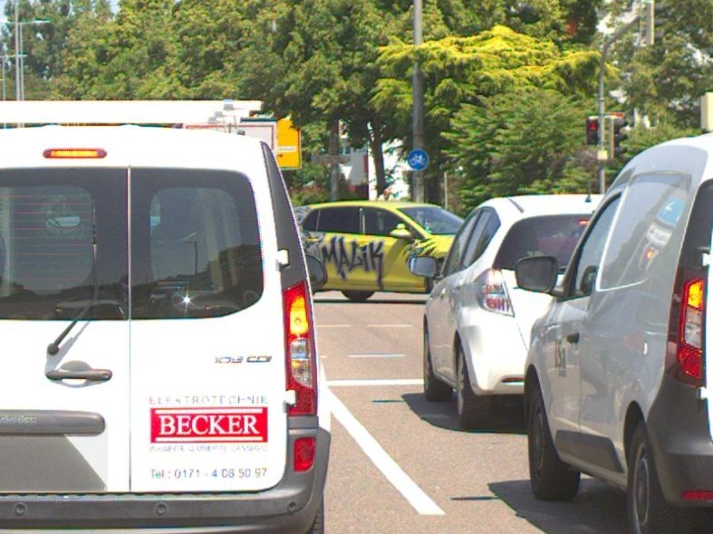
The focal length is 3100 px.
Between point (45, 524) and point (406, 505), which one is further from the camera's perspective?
point (406, 505)

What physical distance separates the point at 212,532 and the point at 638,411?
286cm

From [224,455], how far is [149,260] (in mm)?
748

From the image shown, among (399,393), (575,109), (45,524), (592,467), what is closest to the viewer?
(45,524)

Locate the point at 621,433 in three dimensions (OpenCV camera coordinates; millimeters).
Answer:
(1156, 726, 13616)

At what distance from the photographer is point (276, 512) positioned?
11.1 m

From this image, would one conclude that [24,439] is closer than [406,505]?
Yes

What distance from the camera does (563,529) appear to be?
14.4 meters

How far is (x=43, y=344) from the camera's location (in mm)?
11094

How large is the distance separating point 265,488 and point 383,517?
354 cm

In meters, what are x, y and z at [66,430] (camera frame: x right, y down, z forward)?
(-1.04, 0.58, 11.08)

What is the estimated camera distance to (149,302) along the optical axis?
1097 centimetres

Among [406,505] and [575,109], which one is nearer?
[406,505]

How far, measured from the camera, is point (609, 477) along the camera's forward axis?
15.1 meters

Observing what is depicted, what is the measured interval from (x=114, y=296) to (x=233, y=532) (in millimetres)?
943

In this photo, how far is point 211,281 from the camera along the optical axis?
36.4 ft

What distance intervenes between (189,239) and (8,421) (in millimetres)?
919

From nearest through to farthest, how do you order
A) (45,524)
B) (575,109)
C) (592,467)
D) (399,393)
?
1. (45,524)
2. (592,467)
3. (399,393)
4. (575,109)

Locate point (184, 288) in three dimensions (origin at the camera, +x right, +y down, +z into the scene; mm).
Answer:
(-621, 76, 11183)

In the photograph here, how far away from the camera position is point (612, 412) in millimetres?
14048

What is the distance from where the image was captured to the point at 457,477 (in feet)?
55.3

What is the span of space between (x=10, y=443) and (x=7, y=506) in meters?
0.22

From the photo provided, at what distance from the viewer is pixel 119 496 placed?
11.1 m
